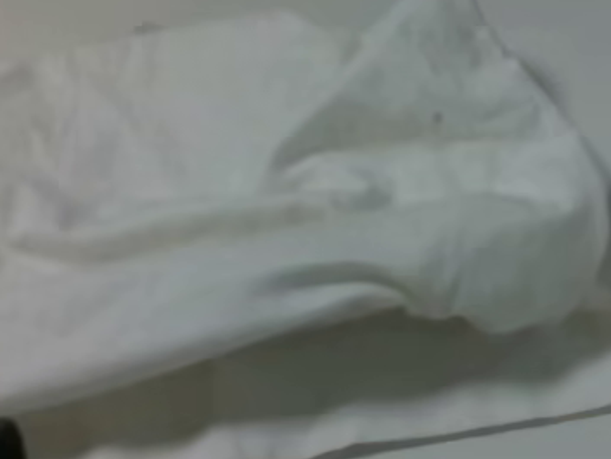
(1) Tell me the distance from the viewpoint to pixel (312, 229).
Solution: Depth: 0.422m.
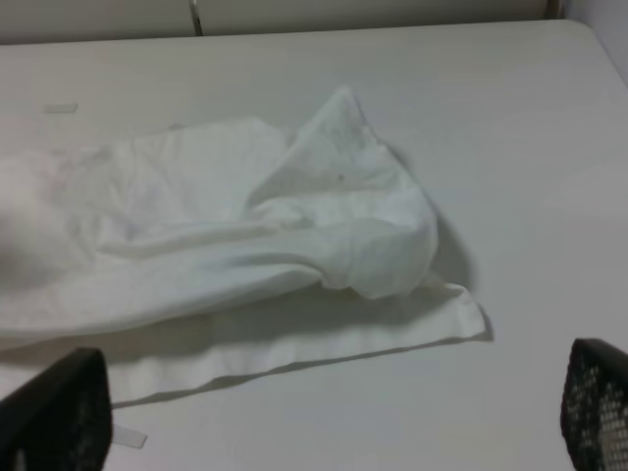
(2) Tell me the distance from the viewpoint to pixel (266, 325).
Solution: Depth: 0.417m.
